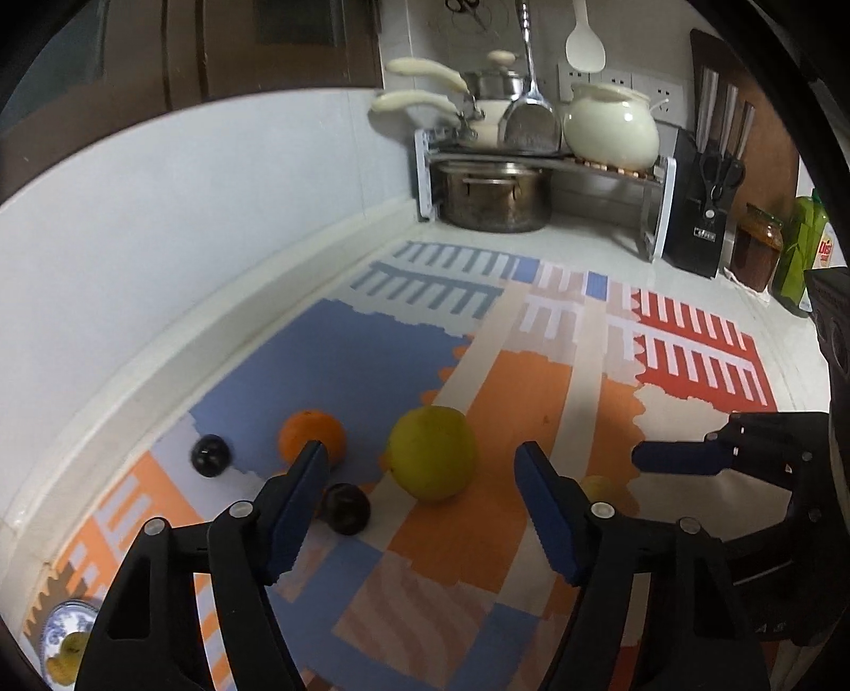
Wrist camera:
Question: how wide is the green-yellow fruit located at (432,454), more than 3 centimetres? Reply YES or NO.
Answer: YES

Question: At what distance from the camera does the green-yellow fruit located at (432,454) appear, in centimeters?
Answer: 14.9 centimetres

